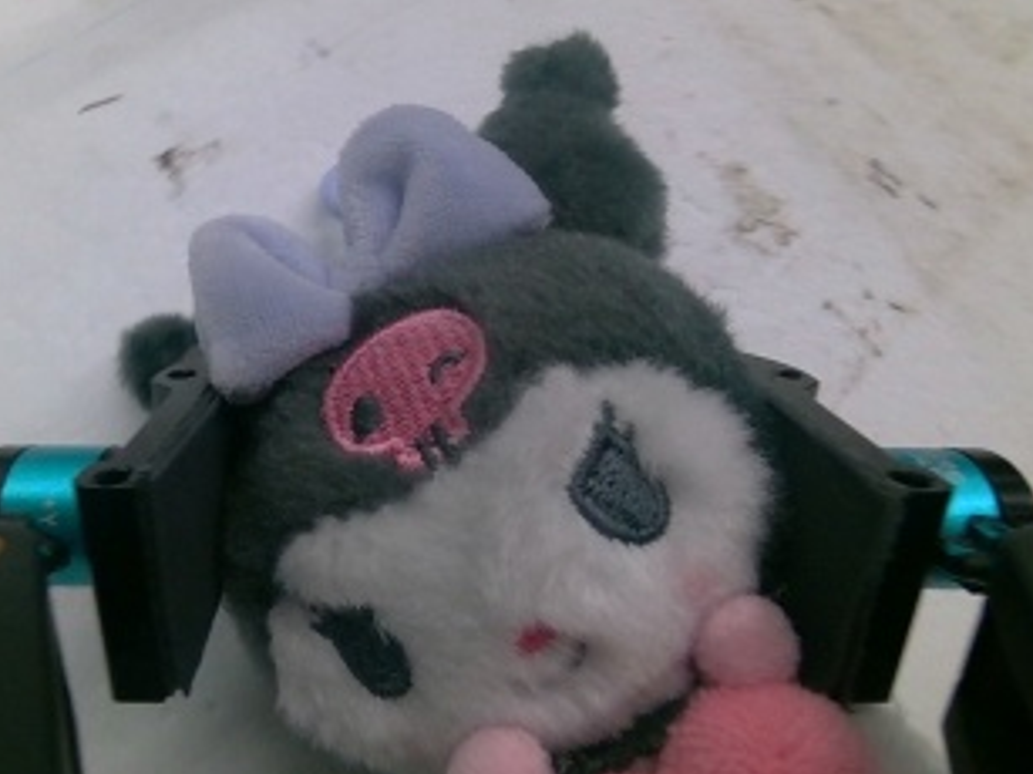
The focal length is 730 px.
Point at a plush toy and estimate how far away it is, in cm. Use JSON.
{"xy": [496, 513], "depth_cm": 7.7}
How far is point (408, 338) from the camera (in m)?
0.083
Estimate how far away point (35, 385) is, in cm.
12.7
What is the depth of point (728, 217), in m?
0.146
